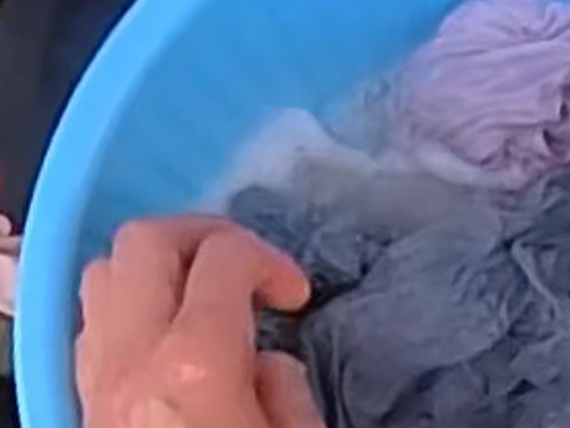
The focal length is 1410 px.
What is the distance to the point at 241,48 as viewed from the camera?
553mm

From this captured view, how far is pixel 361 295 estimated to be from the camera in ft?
1.778

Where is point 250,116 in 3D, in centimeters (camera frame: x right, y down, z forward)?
(-1.4, -4.0, 58.6)

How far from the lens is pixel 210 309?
1.487ft

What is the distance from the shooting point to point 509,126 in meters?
0.569

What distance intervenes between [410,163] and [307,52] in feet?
0.230

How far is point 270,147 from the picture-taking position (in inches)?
23.75

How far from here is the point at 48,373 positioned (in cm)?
49.7

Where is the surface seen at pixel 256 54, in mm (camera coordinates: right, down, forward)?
(-11, -63, 564)

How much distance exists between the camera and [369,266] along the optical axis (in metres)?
0.549

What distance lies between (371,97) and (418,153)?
0.120 feet

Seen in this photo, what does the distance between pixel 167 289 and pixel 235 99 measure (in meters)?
0.129

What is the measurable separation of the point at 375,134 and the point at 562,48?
98mm

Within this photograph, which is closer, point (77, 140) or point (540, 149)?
point (77, 140)

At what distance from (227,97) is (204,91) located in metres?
0.018

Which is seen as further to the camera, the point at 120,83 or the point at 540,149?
the point at 540,149

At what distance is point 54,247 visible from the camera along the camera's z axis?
0.509 meters

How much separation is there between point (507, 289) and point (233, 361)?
5.28 inches

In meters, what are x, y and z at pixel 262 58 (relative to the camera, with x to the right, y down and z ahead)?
(-0.009, -0.062, 0.571)

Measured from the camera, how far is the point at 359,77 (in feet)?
2.050
